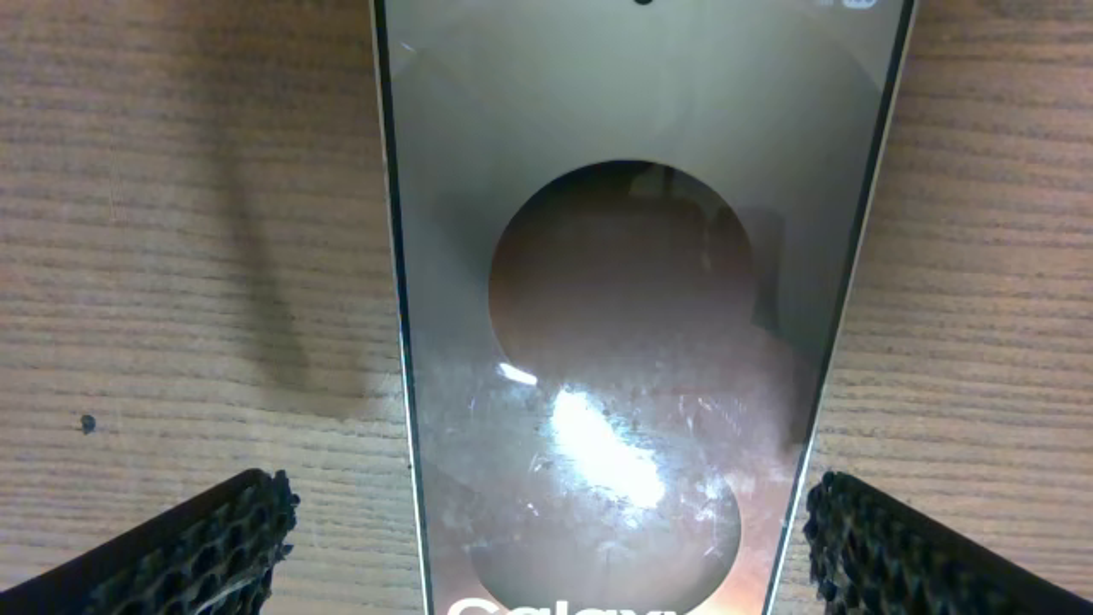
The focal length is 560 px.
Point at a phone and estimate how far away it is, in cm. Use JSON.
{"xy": [636, 139], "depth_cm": 8.8}
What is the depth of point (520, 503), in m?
0.114
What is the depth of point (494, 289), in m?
0.097
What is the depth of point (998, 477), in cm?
12.1
